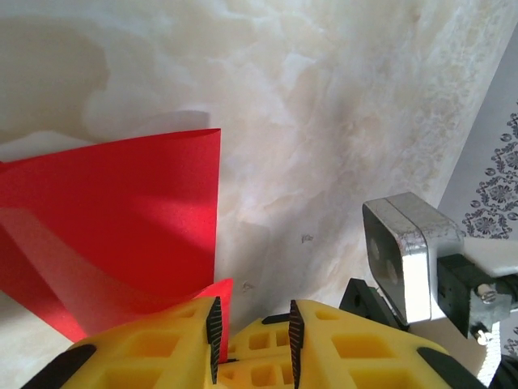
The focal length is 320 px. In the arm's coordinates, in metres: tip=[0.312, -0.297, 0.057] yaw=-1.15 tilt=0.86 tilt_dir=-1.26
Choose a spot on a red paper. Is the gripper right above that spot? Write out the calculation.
Red paper: pixel (112, 245)
Where the gripper would land: (178, 257)
Offset right in the picture ≈ -0.021 m
Offset up in the picture ≈ 0.017 m
Picture right, in the arm's axes = (cos(yaw), sin(yaw)) = (cos(-1.15), sin(-1.15)) = (0.408, -0.913)
Picture up, in the arm's axes = (-sin(yaw), cos(yaw)) = (0.913, 0.408)
Move = offset right · picture right + offset up · picture up = -0.021 · (0.408, -0.913) + 0.017 · (0.913, 0.408) = (0.007, 0.026) m
New position = tip + move = (0.312, -0.297) + (0.007, 0.026) = (0.319, -0.271) m
Distance to move = √(0.007² + 0.026²) = 0.027 m
Lined up (within 0.02 m)? 0.027 ≥ 0.02, so no
